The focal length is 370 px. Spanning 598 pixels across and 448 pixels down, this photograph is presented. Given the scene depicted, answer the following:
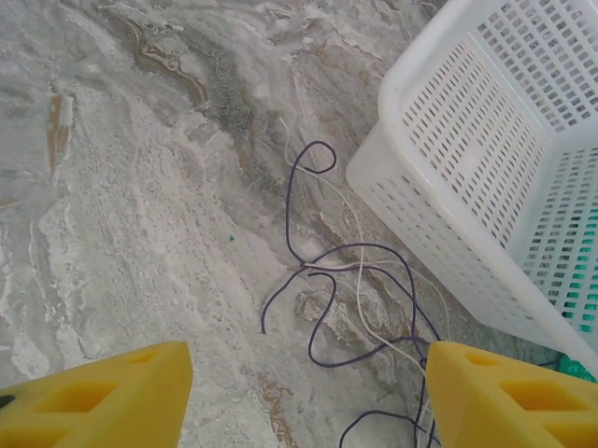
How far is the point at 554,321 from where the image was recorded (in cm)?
21.3

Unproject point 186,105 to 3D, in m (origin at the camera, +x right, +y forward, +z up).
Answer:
(-0.081, 0.251, 0.082)

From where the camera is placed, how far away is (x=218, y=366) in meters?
0.223

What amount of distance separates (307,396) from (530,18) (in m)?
0.432

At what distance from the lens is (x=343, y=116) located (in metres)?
0.314

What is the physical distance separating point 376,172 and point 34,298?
211mm

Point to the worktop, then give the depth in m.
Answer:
(113,186), 0.219 m

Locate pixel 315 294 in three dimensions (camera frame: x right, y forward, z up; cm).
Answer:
(0.8, 26.5, -5.0)

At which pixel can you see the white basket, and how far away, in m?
(486, 160), 0.383 m

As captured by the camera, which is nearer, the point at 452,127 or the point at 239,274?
the point at 239,274

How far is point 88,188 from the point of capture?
21.2 cm

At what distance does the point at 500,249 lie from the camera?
0.671 ft

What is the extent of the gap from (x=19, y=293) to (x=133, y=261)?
56mm

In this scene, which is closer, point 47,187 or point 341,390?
point 47,187

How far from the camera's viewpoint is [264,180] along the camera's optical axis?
26.6 cm

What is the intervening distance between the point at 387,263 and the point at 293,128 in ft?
0.435

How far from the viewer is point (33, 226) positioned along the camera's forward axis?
0.196 meters

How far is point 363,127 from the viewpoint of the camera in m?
0.322

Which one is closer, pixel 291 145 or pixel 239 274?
pixel 239 274
